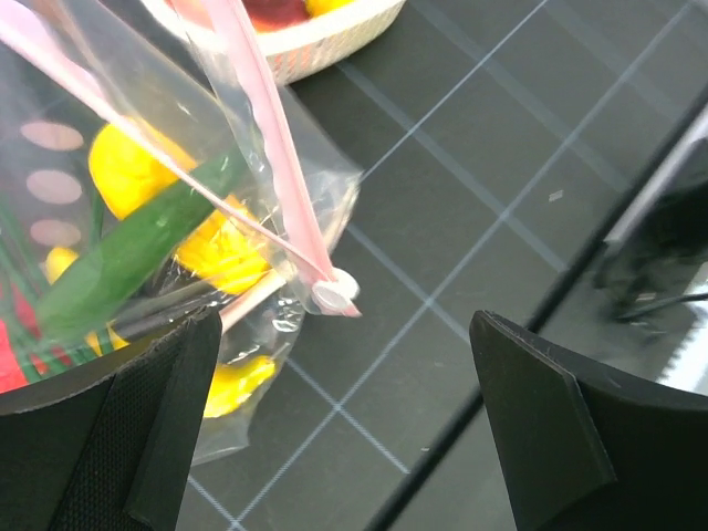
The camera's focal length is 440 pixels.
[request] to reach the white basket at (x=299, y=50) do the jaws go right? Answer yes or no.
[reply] No
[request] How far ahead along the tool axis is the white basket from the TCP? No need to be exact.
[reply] Approx. 221 millimetres
